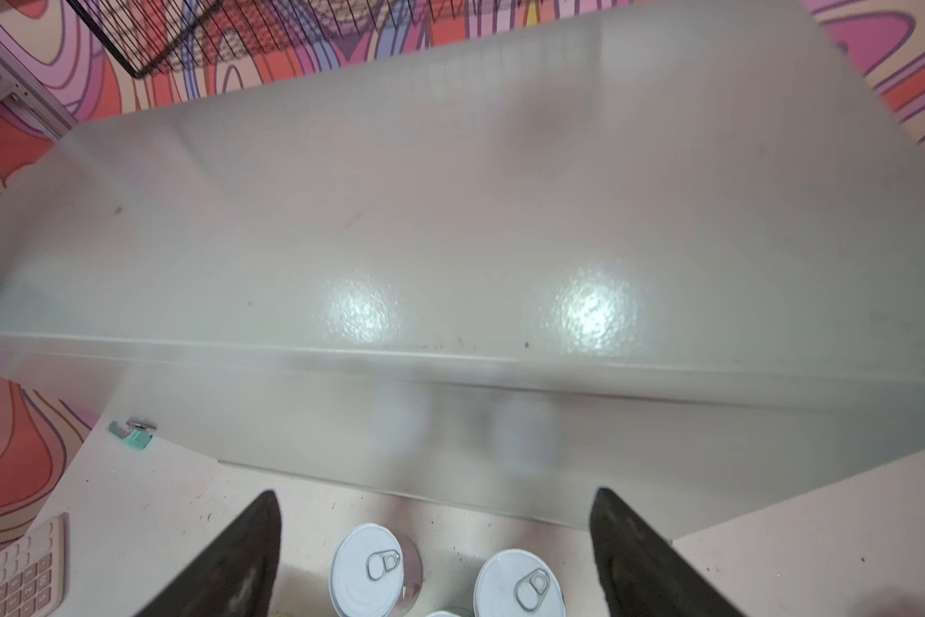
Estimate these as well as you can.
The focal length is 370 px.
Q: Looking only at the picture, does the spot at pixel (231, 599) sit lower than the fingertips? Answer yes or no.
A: yes
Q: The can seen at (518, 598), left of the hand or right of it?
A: right
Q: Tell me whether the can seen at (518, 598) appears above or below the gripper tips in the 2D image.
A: below
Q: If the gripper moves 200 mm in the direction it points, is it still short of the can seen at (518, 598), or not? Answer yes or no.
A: no
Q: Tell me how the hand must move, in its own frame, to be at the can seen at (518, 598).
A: 76 mm right, 257 mm down and 106 mm forward
